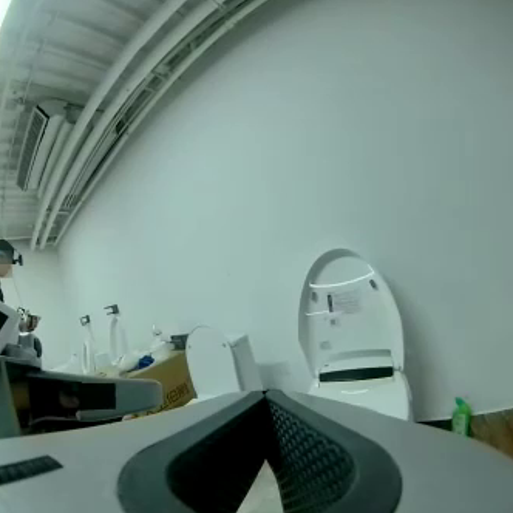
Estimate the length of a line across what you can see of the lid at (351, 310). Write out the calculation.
True size ≈ 40.8 cm
Edges: (300, 315), (396, 306)
Size in the image = √((396 − 300)² + (315 − 306)²) = 96 px
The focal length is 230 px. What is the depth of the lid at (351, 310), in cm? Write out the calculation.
Distance = focal length × true size / size in the image = 230 × 40.8 / 96 = 97.8 cm
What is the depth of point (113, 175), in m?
2.034
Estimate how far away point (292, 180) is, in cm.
111.7
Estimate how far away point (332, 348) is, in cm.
95.9
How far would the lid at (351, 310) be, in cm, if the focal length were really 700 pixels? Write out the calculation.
Distance = focal length × true size / size in the image = 700 × 40.8 / 96 = 297.5 cm
